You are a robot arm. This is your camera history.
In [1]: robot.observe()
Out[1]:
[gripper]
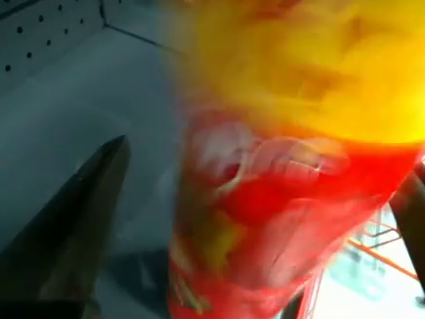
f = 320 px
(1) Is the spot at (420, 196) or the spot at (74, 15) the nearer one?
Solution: The nearer one is the spot at (420, 196).
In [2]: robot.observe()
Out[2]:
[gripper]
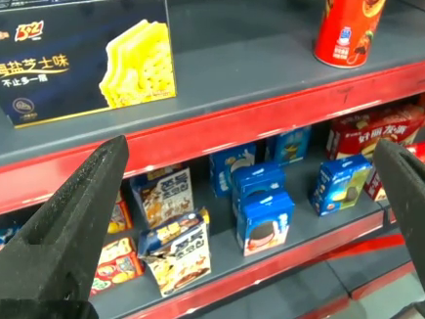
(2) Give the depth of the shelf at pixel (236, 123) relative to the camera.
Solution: Somewhere near 329 mm.
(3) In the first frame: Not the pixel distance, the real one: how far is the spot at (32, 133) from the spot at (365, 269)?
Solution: Best guess: 1286 mm.
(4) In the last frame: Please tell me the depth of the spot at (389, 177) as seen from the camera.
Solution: The camera is 110 mm from the spot at (389, 177).
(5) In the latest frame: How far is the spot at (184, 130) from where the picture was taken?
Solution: I'd estimate 313 mm.
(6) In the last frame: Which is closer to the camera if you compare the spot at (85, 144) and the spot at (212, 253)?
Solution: Looks like the spot at (85, 144).
